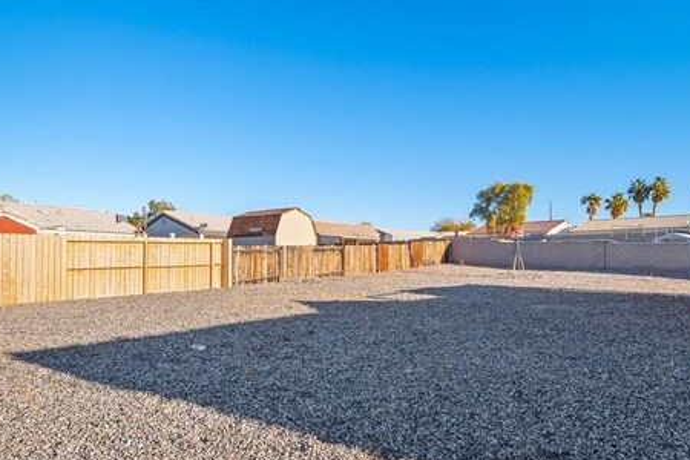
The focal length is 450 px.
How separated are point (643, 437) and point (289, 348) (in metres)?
4.44

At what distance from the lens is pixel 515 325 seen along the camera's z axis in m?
7.88

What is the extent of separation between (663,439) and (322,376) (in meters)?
3.19

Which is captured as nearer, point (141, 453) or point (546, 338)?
point (141, 453)

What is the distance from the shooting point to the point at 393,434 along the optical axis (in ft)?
11.1

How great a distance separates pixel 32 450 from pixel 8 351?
394 centimetres

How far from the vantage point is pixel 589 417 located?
11.7 ft

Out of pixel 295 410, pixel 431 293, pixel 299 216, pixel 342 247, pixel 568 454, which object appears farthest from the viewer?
pixel 299 216

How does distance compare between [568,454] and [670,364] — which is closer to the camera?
[568,454]

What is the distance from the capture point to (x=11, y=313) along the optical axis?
9.81 metres

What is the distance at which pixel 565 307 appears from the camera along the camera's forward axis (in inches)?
397

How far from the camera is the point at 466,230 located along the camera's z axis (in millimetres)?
65172

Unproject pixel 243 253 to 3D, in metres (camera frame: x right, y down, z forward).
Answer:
(-3.58, 0.88, 16.30)

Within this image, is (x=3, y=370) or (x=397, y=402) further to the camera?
(x=3, y=370)

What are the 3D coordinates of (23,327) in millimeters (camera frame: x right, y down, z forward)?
(-5655, 1745, 8259)

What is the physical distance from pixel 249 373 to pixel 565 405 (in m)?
3.35

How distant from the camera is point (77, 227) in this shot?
2872 cm

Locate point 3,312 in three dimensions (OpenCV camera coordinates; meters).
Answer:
(-7.26, 1.78, 10.02)

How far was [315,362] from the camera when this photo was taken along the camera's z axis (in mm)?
5646

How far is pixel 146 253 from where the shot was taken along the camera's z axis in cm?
1379

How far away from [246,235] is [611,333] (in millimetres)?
29610

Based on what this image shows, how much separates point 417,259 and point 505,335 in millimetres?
19633

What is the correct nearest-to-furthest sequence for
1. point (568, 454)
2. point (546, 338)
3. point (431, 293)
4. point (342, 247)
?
point (568, 454)
point (546, 338)
point (431, 293)
point (342, 247)
